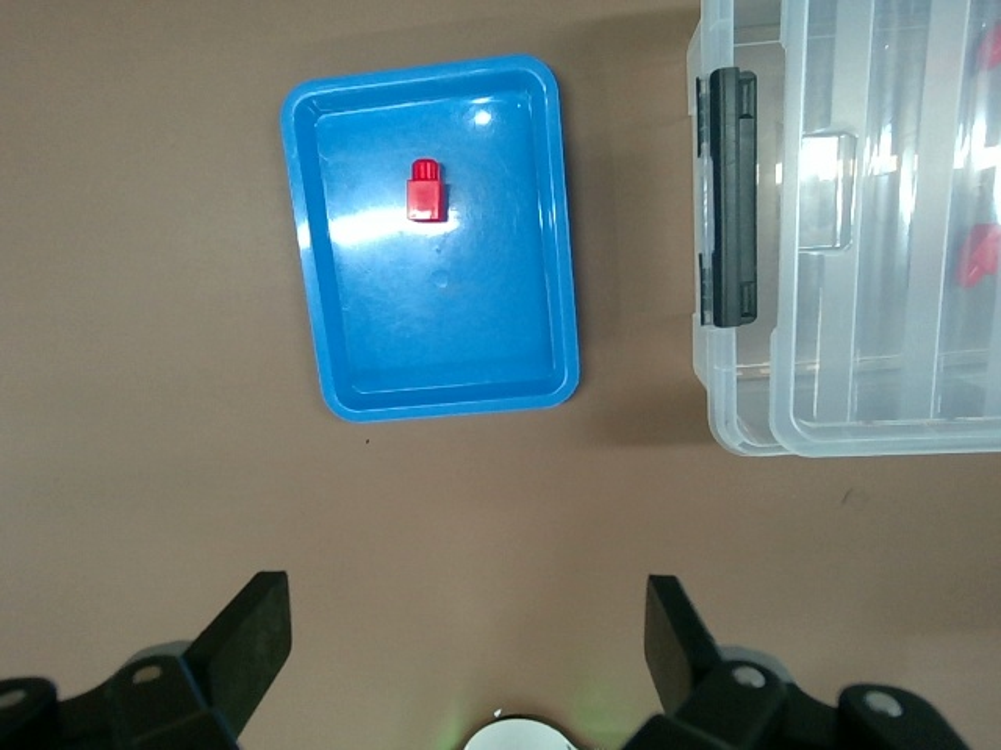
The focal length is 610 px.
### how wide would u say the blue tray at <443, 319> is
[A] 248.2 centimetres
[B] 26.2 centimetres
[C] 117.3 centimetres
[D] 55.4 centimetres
B

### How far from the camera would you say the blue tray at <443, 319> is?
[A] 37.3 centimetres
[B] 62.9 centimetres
B

